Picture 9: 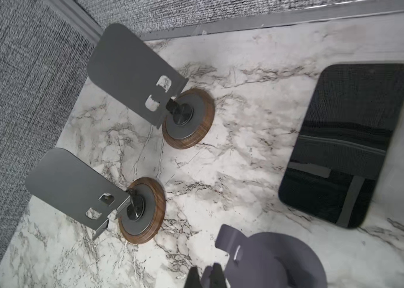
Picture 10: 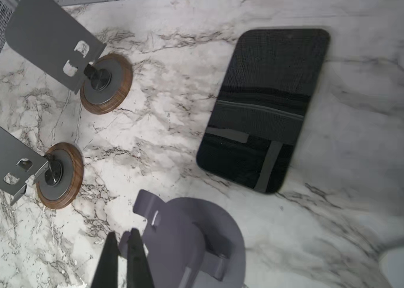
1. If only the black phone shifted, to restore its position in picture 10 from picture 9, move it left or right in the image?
left
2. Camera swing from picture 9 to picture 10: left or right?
right
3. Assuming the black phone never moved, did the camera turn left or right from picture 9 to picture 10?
right
